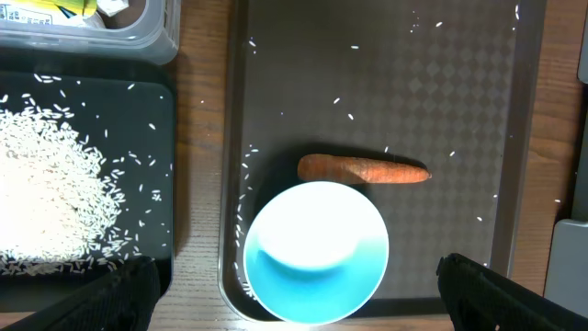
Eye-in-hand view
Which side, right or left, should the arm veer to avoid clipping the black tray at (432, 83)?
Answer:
left
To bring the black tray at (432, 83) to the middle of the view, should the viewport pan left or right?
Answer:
right
